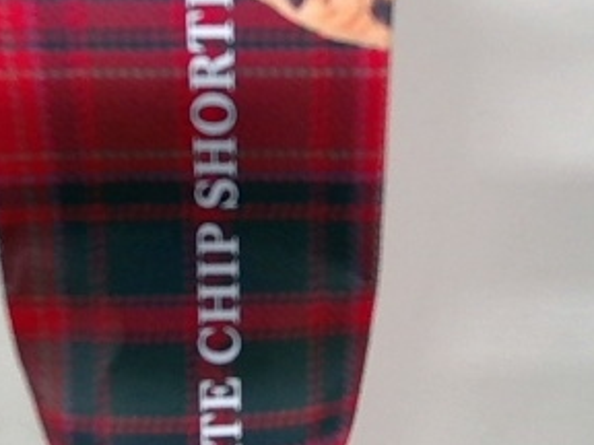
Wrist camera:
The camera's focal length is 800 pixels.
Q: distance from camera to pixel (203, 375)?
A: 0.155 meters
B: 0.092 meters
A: B
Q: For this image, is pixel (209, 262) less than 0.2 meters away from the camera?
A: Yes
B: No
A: A
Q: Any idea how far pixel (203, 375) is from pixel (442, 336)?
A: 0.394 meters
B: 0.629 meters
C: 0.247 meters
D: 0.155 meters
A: D
